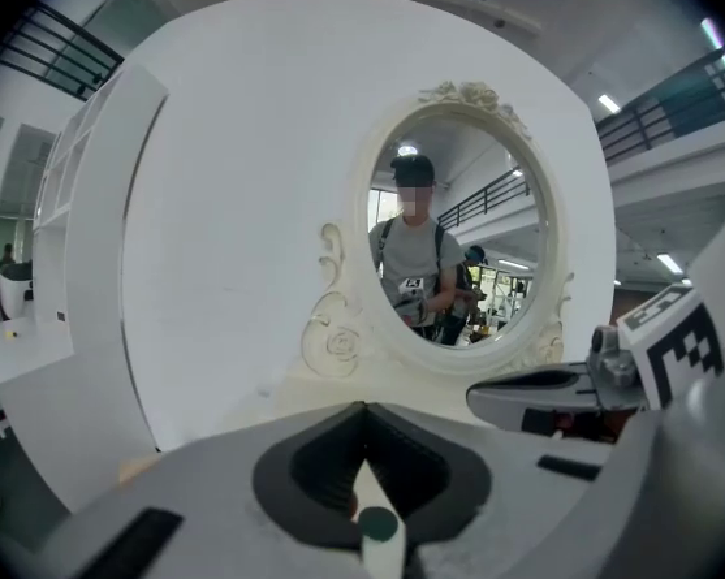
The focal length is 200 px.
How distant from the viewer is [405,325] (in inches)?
14.31

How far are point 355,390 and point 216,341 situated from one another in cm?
40.7

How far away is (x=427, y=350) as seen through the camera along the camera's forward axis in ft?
1.201

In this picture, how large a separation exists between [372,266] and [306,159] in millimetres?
248

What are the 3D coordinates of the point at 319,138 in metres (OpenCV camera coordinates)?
(-0.086, -0.303, 0.340)

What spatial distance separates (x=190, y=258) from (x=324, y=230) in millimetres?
398

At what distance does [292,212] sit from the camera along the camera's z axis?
34.8 cm

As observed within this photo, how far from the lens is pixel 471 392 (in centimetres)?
13.5

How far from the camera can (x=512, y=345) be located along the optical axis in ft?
1.179

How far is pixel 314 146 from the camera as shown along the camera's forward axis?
34.0cm

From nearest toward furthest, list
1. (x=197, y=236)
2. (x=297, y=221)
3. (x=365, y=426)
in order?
(x=365, y=426) < (x=297, y=221) < (x=197, y=236)

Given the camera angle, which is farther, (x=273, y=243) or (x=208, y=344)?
(x=208, y=344)

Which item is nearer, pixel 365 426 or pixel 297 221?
pixel 365 426

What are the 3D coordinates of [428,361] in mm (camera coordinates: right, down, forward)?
(133, 143, 365)

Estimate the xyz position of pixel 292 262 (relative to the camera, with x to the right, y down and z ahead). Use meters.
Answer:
(-0.132, -0.052, 0.358)

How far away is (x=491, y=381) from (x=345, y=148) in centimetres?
43.4

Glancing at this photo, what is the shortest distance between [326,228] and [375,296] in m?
0.153

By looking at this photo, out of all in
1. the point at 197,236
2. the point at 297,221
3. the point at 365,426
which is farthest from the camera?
the point at 197,236

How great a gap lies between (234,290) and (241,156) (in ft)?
1.038

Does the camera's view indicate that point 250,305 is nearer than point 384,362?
No

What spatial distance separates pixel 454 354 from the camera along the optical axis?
1.228ft

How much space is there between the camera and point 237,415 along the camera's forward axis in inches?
12.99

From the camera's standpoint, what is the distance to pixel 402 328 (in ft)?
1.188
